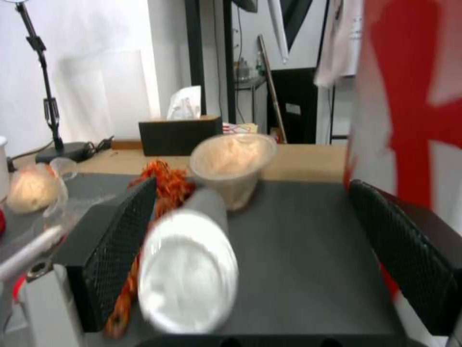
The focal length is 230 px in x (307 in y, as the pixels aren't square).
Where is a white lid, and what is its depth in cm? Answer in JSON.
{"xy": [190, 270], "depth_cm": 19.4}
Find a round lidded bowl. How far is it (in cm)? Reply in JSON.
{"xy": [233, 161], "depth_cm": 48.6}
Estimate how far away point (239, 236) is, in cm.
34.4
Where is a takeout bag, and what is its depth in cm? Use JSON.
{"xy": [418, 97], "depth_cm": 17.6}
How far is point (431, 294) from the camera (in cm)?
7.4
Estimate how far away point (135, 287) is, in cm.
25.2
